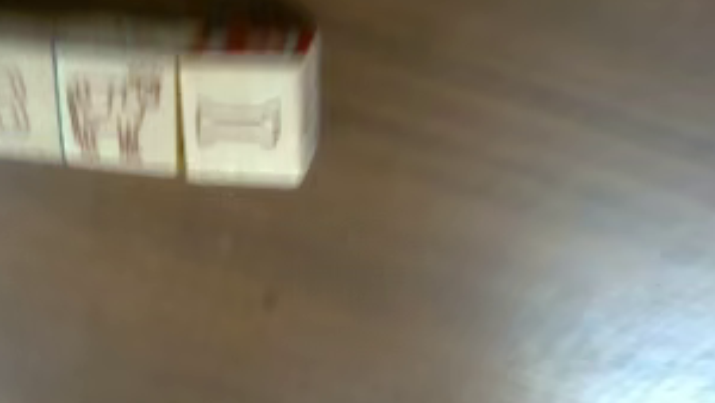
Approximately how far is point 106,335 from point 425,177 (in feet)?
0.382

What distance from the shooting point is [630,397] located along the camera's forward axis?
0.787 feet

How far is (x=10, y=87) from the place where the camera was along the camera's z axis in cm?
17.8

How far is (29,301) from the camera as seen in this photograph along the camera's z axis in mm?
243

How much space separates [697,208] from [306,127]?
0.349ft

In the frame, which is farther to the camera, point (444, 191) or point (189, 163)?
point (444, 191)

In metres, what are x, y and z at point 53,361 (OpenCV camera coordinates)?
(-0.103, 0.054, 0.253)

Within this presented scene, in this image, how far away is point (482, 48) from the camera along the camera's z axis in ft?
0.644

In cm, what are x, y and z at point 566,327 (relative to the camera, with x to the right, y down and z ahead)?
(5.9, 3.6, 23.1)

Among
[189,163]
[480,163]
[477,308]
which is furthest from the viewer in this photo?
[477,308]

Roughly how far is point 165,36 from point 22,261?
0.318ft

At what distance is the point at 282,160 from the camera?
180 millimetres

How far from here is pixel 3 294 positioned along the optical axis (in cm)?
24.2

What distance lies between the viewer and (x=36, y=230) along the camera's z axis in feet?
0.755

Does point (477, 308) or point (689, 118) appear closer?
point (689, 118)

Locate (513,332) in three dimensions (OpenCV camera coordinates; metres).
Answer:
(0.044, 0.038, 0.233)

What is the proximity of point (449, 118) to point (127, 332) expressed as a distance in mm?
124

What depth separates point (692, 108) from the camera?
200 mm

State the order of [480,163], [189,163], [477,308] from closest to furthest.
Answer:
[189,163]
[480,163]
[477,308]

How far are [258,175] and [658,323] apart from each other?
0.123m

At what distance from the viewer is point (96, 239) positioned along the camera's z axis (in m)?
0.230

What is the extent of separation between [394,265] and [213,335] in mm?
63
